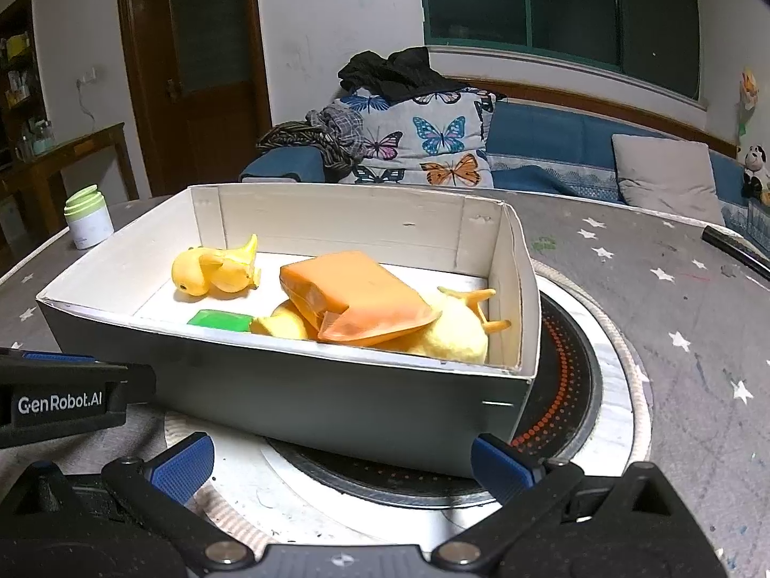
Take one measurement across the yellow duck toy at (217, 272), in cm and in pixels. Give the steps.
Real size ≈ 3.3 cm
Edges: (212, 248), (221, 290)
Apparent size = √((221 - 212)² + (290 - 248)²) = 43 px
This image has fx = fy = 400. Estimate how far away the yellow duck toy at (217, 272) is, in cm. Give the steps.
Depth = focal length · real size / apparent size = 400 · 3.3 / 43 = 30.7 cm
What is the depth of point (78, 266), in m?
0.236
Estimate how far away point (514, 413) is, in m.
0.143
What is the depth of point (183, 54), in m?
1.799
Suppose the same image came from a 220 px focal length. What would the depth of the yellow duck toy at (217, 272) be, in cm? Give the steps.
Depth = focal length · real size / apparent size = 220 · 3.3 / 43 = 16.9 cm
